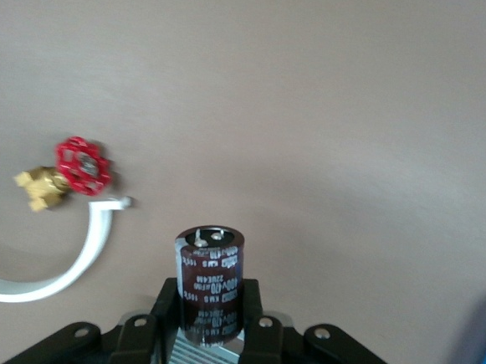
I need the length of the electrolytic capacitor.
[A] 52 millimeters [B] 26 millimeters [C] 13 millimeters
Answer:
[A] 52 millimeters
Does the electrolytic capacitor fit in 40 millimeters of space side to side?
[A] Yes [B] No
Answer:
[A] Yes
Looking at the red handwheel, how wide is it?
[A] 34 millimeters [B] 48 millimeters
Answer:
[B] 48 millimeters
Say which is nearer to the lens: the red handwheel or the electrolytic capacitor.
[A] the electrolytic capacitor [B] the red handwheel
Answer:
[A] the electrolytic capacitor
